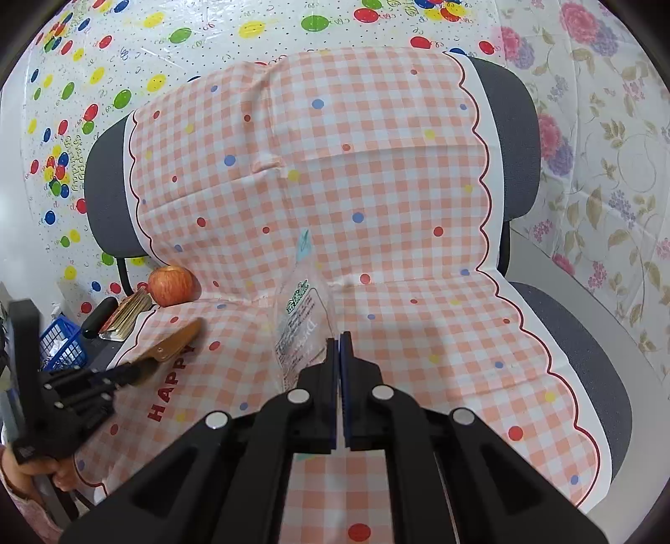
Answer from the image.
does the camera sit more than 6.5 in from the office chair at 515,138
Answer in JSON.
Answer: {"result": true}
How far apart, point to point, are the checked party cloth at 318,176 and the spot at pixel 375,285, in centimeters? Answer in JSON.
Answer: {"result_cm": 16.9}
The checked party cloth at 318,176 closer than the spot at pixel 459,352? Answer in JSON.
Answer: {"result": false}
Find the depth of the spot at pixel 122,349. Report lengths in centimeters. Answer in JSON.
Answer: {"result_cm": 28.3}
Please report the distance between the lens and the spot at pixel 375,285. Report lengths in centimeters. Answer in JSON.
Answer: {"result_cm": 36.6}
